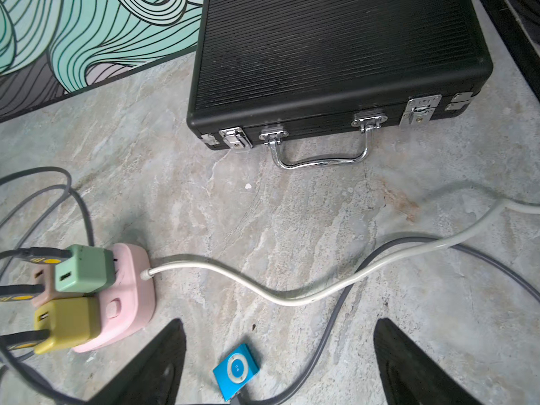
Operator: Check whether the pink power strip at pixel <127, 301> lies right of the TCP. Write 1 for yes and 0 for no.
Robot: 0
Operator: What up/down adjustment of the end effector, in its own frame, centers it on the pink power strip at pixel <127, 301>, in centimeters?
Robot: Go 11.5 cm down.
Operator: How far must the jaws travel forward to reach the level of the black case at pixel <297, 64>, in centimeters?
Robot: 22.4 cm in the pointing direction.
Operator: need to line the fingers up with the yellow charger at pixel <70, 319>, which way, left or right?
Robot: My answer: left.
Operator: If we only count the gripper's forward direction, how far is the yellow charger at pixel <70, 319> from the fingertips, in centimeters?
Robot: That'd be 8.9 cm.
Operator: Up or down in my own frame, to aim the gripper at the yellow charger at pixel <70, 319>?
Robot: You'd move down.
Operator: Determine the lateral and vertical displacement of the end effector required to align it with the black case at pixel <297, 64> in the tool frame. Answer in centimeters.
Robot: Go 2.2 cm to the right and 10.1 cm up.
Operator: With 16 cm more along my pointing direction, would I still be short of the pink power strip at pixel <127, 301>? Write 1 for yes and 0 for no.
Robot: 0
